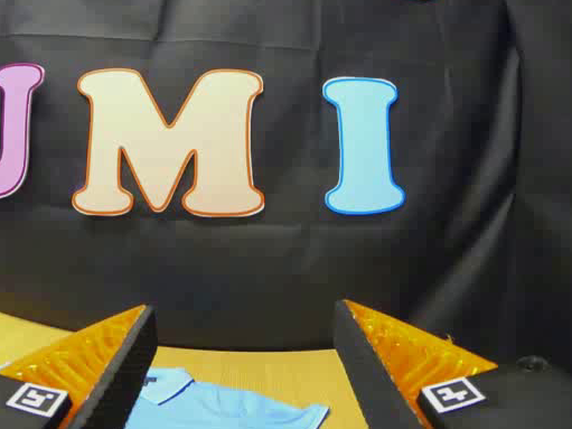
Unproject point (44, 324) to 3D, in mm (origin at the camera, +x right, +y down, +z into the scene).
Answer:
(-518, 311, 634)

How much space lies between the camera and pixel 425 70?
697 mm

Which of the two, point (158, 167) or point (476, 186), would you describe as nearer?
point (158, 167)

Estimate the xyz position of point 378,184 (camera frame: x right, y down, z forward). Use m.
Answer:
(0.184, -0.063, 0.690)

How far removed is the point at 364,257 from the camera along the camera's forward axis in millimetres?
712

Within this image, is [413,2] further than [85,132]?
Yes

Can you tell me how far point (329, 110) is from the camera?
0.659 metres

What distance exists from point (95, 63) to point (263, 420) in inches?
30.31

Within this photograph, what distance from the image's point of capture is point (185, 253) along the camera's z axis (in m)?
0.642

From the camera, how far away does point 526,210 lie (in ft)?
2.467

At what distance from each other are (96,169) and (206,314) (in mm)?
377

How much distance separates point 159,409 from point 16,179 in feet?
1.723

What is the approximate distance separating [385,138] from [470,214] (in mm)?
302

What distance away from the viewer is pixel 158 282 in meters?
0.646

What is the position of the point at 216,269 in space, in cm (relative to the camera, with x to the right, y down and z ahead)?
(-12.7, 12.0, 65.8)

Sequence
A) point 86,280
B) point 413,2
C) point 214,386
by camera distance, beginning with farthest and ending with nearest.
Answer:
point 413,2 > point 86,280 > point 214,386

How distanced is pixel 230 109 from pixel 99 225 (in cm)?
34.9

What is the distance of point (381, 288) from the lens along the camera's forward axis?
2.429ft

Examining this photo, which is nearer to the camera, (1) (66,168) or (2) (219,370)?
(1) (66,168)

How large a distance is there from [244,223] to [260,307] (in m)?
0.199

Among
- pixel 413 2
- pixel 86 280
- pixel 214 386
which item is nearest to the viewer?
pixel 214 386

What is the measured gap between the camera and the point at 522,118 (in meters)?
0.757

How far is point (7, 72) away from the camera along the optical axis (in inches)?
18.72
